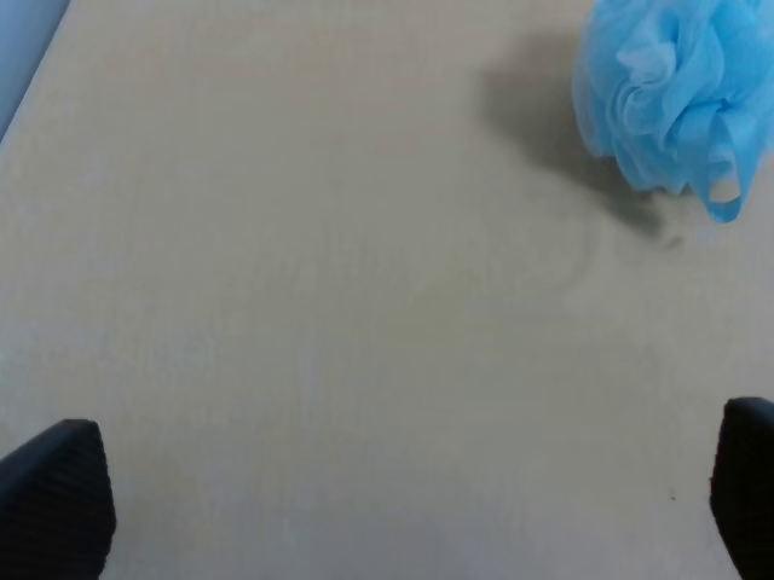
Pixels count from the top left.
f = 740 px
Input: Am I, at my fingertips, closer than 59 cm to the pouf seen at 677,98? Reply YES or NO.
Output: YES
